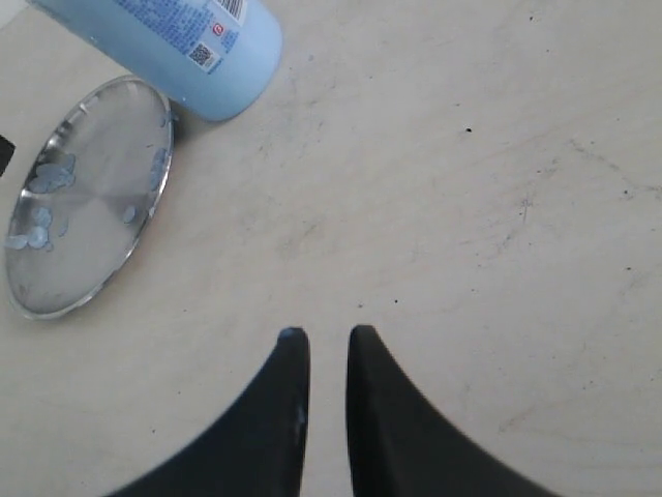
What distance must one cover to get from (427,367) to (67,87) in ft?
1.576

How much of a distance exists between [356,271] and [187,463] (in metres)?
0.187

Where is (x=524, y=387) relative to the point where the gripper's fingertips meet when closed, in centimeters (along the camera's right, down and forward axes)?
(7.3, 2.7, 7.0)

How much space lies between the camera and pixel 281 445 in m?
0.072

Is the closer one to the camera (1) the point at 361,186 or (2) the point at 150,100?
(1) the point at 361,186

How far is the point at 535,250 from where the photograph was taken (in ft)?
0.675

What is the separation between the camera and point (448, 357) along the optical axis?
210 mm

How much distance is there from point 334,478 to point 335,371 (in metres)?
0.044

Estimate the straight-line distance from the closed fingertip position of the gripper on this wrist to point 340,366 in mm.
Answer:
121

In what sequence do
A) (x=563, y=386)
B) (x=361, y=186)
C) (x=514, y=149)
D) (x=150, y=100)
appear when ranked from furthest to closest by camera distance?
(x=150, y=100) → (x=361, y=186) → (x=514, y=149) → (x=563, y=386)

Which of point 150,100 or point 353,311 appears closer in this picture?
point 353,311

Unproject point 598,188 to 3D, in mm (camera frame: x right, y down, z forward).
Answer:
(105, -15, 201)

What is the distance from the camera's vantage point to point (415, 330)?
22.2 centimetres

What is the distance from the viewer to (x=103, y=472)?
0.986ft

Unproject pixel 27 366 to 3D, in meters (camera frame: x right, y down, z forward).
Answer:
(-0.227, 0.104, 0.386)

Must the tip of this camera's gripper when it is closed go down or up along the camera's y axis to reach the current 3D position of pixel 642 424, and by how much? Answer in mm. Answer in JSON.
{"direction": "down", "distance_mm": 32}

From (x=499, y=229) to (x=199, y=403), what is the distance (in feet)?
0.595

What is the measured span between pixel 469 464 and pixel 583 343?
0.455ft

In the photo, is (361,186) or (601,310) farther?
(361,186)

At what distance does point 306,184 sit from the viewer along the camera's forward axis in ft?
0.949

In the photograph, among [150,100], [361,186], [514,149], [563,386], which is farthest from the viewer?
[150,100]

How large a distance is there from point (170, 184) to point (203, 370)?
14.2cm

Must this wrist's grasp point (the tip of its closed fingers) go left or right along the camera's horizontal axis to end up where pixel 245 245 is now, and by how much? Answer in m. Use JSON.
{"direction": "left", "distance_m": 0.049}

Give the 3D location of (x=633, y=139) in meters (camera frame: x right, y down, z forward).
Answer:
(0.118, -0.034, 0.200)

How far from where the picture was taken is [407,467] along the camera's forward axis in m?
0.066

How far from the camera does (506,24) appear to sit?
0.824 ft

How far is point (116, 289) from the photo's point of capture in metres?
0.356
